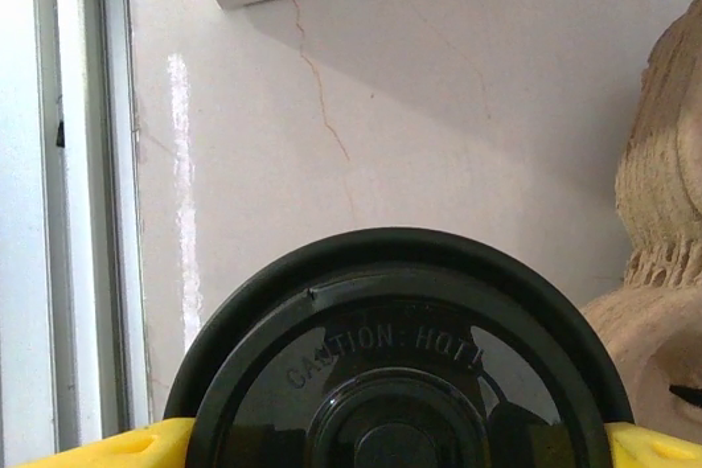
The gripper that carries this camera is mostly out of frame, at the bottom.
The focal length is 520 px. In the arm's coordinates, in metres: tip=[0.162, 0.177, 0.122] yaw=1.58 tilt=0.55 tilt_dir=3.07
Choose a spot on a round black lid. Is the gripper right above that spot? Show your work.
Round black lid: pixel (401, 399)
Spot straight below the gripper: (401, 447)
Gap right in the picture ≈ -0.001 m
Gap up in the picture ≈ 0.012 m
Picture right, in the arm's axes = (cos(yaw), sin(yaw)) = (cos(1.58), sin(1.58)) = (-0.009, 1.000)
Picture up, in the arm's axes = (-sin(yaw), cos(yaw)) = (-1.000, -0.009)
Move = gap right * picture right + gap up * picture up = -0.001 * (-0.009, 1.000) + 0.012 * (-1.000, -0.009) = (-0.012, -0.001) m
Target = tip + move = (0.162, 0.177) + (-0.012, -0.001) = (0.150, 0.176) m
Distance to move = sqrt((-0.012)^2 + (-0.001)^2) = 0.012 m
Lined up (within 0.02 m)? 0.012 < 0.02, so yes
